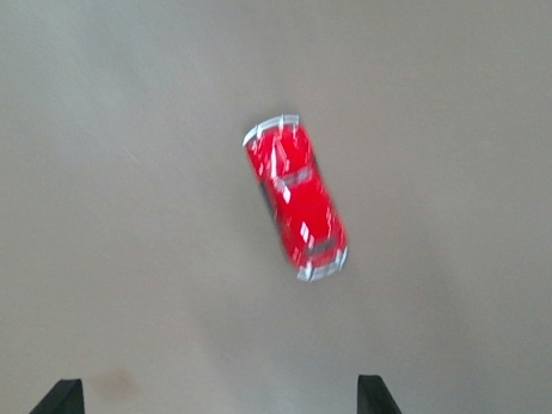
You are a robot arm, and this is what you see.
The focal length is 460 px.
### distance pixel (79, 320) and pixel (151, 6)
Measure in centimeters.
roughly 23.5 cm

### How far is pixel (458, 119) away from pixel (175, 206), in centimeters?
roughly 22.2 cm

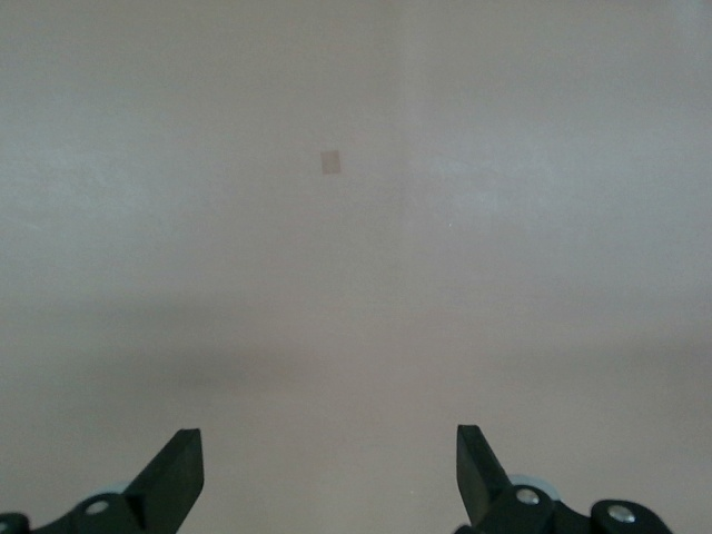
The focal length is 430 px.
### distance pixel (279, 225) and pixel (584, 215)
Measure in centimeters.
roughly 41.2 cm

### How far is pixel (342, 317) away from pixel (349, 483), in centimeters?
roughly 24.0 cm

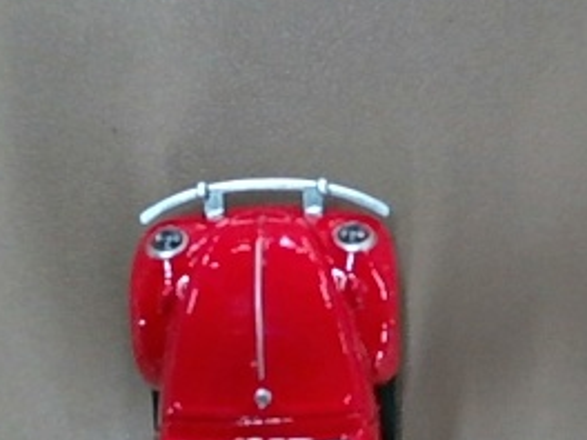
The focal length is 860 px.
### distance pixel (392, 281) and pixel (234, 90)
Measure in centimeters.
roughly 4.4 cm

### How far is pixel (270, 354) away from pixel (330, 5), in centimeters?
roughly 6.3 cm

